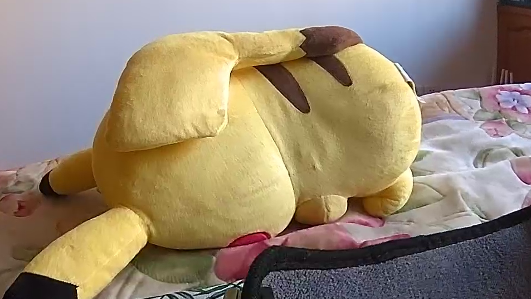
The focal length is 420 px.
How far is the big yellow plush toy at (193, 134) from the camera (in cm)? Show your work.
Physical size ≈ 22.2 cm
Opposite edges: (164, 37), (226, 245)
Size in the image = sqrt((226 - 164)^2 + (245 - 37)^2) = 217 px
Depth = focal length * physical size / size in the image = 420 * 22.2 / 217 = 43.0 cm
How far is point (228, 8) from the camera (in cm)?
129.0
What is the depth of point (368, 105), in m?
0.428
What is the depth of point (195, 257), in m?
0.406
